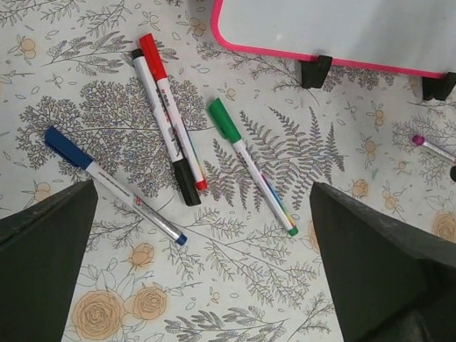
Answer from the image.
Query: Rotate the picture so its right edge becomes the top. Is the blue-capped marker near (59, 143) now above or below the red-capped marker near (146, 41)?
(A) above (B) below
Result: B
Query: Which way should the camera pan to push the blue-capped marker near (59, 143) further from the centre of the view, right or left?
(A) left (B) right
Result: B
